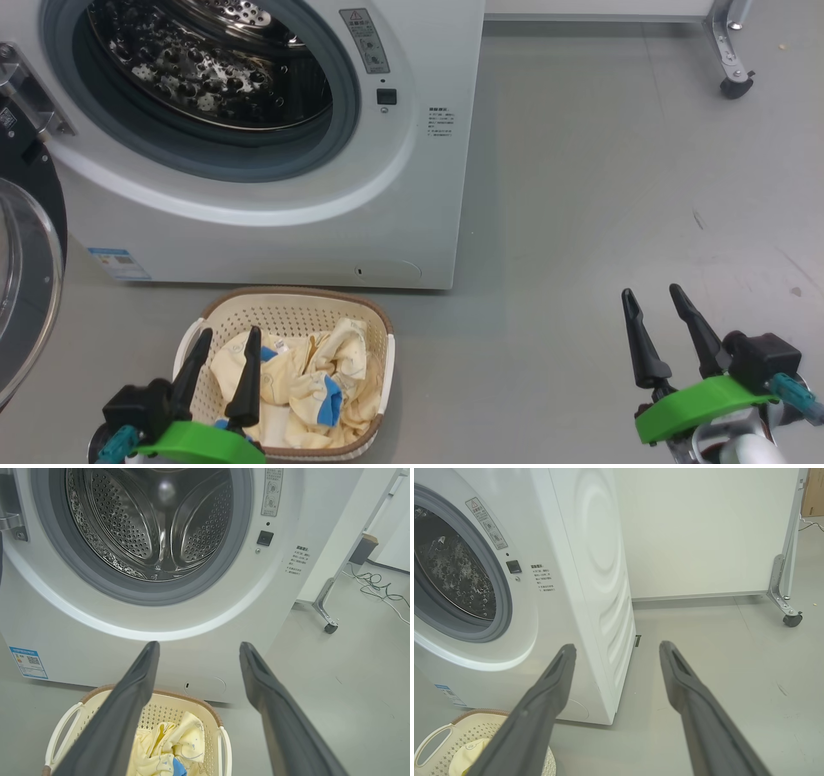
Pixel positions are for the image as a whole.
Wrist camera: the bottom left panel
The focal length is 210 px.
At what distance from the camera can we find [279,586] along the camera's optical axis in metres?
0.377

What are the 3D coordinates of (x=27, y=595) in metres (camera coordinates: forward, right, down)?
(0.366, -0.325, -0.049)

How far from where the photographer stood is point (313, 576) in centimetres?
110.2

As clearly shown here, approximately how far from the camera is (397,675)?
0.939m

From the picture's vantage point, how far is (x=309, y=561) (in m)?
0.351

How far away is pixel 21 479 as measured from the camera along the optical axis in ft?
0.883

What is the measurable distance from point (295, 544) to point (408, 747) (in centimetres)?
77.7

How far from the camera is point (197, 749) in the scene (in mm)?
388

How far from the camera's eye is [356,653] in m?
1.015

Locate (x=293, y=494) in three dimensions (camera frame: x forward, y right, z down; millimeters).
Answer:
(299, 127, -183)

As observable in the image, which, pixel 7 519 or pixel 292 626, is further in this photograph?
pixel 292 626

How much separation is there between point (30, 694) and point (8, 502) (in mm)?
458

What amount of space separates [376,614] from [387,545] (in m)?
2.194

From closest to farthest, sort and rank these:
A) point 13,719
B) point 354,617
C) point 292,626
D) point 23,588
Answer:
point 23,588 < point 13,719 < point 292,626 < point 354,617

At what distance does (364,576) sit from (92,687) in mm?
2676

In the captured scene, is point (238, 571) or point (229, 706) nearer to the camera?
point (238, 571)

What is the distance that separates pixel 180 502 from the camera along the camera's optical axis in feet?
1.946

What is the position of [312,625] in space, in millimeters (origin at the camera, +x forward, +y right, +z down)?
(1133, 570, 20)

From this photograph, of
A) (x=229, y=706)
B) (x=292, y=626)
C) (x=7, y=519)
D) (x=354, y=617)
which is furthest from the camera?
(x=354, y=617)

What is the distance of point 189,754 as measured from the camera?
388mm

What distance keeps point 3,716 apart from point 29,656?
154mm

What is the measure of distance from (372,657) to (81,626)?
1.224 meters
